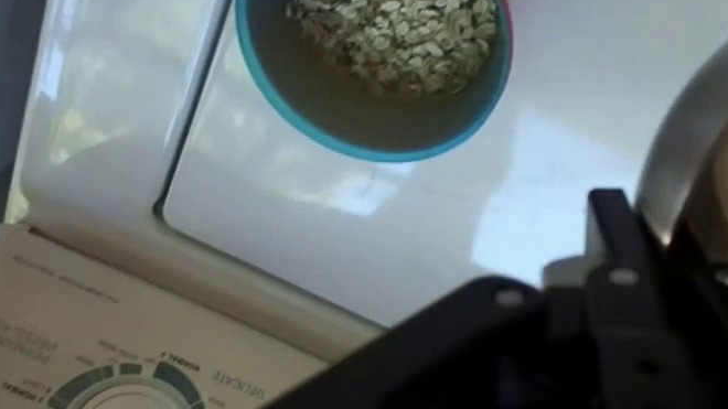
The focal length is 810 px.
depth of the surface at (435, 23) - 33.4 centimeters
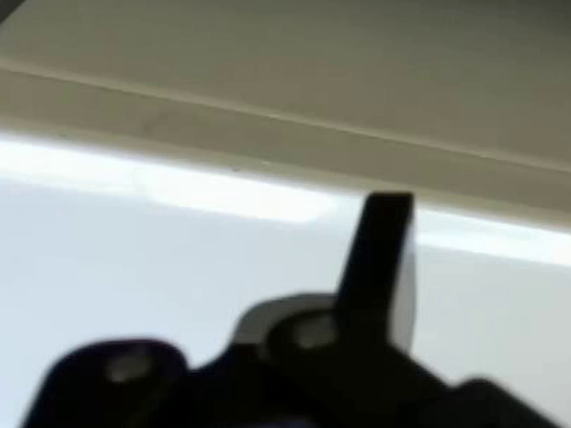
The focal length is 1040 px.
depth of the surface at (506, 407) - 9.6 centimeters
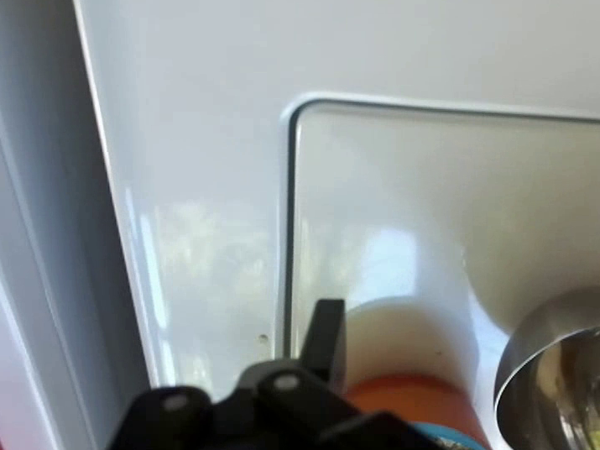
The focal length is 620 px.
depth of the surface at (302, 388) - 11.4 centimeters
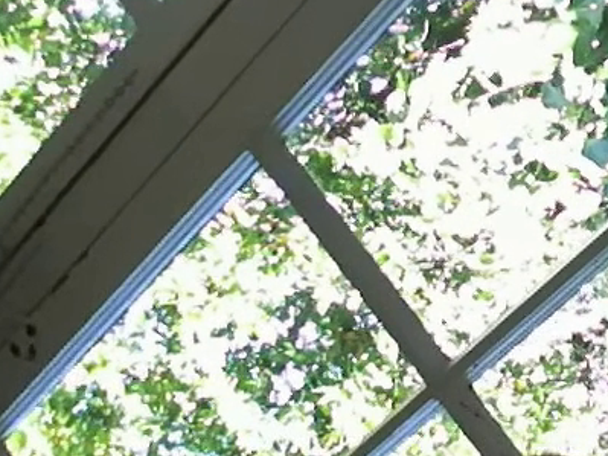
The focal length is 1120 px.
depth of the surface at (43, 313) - 101.9 centimeters
